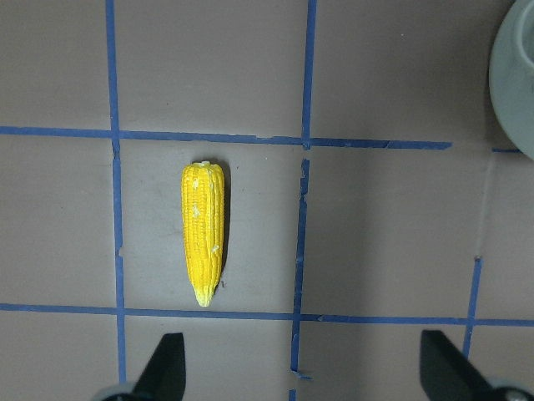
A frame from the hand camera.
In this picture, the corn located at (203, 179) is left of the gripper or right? Left, that's it.
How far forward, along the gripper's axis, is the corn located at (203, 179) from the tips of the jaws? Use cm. Something like 29.1 cm.
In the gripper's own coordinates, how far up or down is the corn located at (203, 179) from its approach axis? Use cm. The gripper should go 5.1 cm up.
